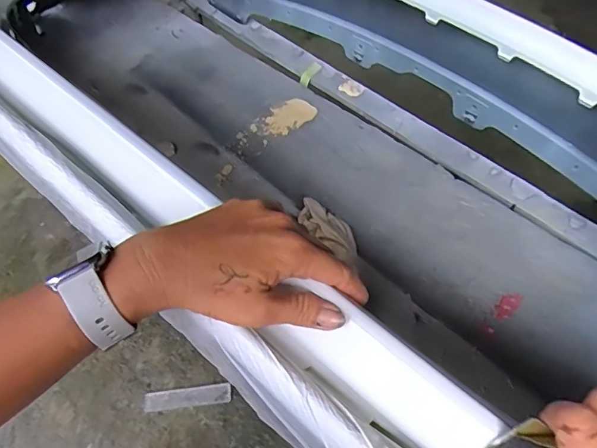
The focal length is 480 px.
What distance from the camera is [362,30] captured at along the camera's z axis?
774mm

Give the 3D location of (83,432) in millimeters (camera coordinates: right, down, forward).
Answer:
(-603, 585, 1333)

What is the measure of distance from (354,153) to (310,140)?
0.07 meters

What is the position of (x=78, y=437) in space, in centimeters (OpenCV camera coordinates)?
(-61.4, 59.6, 132.8)

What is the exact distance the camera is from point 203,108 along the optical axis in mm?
794

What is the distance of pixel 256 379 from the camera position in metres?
0.33

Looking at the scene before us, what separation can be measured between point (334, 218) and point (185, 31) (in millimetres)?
526

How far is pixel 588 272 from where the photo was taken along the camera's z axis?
0.62m

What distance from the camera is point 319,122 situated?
77.8 centimetres

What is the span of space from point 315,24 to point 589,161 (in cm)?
51.1

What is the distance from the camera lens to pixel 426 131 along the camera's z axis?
2.558 feet

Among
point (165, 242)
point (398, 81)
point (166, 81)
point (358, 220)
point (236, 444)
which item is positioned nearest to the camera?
point (165, 242)

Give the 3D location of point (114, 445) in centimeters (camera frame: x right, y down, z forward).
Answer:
(-51.1, 61.6, 132.1)

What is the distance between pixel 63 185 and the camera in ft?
1.35

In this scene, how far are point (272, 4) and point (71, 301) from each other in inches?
29.32

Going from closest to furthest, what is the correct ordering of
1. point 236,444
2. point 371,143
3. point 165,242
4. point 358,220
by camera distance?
point 165,242 → point 358,220 → point 371,143 → point 236,444

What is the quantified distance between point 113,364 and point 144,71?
94.2 cm

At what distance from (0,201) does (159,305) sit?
172.1 centimetres

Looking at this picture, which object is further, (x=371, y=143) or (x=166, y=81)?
(x=166, y=81)

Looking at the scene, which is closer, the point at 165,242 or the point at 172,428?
the point at 165,242

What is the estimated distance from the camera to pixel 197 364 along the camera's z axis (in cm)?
141.0

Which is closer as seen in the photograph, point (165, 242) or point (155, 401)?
point (165, 242)

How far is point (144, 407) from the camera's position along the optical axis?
1365 mm
